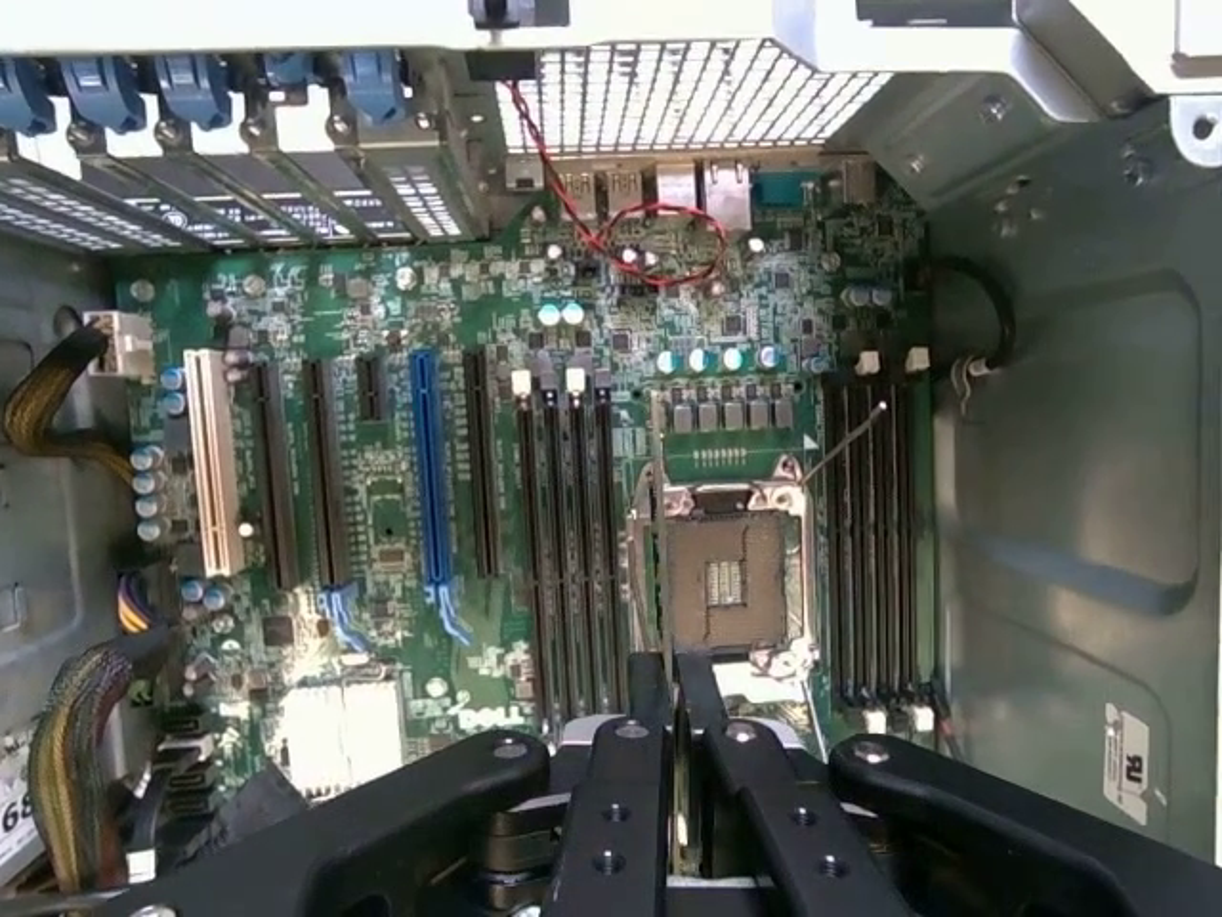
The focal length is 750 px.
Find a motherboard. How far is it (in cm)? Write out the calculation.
Position in the image: (447, 478)
Endpoints: (138, 530), (928, 448)
Size in the image = √((928 - 138)² + (530 - 448)²) = 794 px
True size ≈ 31.9 cm
Depth = focal length · true size / size in the image = 750 · 31.9 / 794 = 30.1 cm
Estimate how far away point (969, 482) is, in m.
0.29
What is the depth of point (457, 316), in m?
0.30
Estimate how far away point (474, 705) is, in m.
0.31
